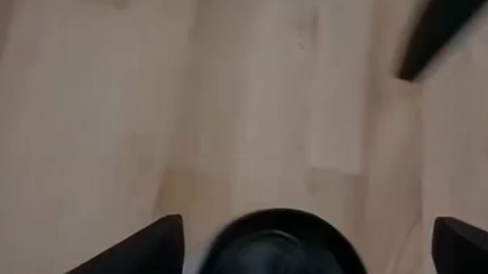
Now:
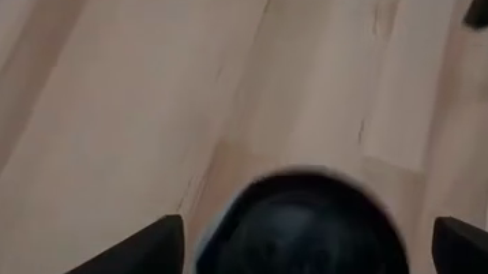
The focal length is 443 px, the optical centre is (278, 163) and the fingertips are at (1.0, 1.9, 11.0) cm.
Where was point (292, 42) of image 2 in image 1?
[224, 64]
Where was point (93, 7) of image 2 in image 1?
[17, 43]
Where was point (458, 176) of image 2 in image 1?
[394, 173]
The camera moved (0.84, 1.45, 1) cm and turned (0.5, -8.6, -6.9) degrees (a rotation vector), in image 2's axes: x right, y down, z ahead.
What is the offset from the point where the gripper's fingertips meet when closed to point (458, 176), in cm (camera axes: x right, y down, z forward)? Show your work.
Match in image 1: (394, 173)
Lens distortion: small
Corrected for the turn = (394, 173) rotated by (-0.5, 8.6, 6.9) degrees = (466, 196)
Parallax in y = 196 - 176 = 20 px
Pixels from centre = 196 - 163 = 33 px
Depth = (focal length × move down - pixels from centre × move ahead) / parallax = (443 × 1.45 - 33 × 1) / 20 = (642.35 - 33) / 20 = 609.35 / 20 = 30.5 cm
Right of the camera = (x - centre x) × depth / focal length = (458 - 278) × 30.5 / 443 = 12.4 cm
Down from the camera = (y - centre y) × depth / focal length = (176 - 163) × 30.5 / 443 = 0.9 cm
From the fingertips = (right, down, depth) - fingertips = (12.4, 0.9, 30.5) - (1.0, 1.9, 11.0) = (11.4, -1.0, 19.5) cm
Is that point where the fingertips would close? no
